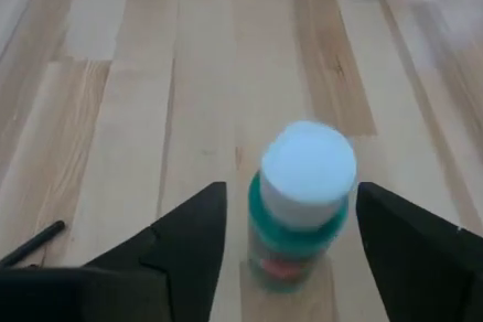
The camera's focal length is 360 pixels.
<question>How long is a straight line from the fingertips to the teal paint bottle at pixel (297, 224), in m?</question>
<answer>0.01 metres</answer>
